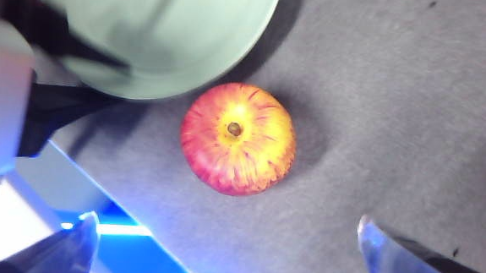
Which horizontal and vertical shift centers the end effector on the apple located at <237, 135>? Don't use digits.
four millimetres right / one millimetre up

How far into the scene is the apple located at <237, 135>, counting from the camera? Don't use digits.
two hundred twenty-five millimetres

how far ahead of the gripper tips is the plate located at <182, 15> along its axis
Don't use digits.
two hundred nine millimetres

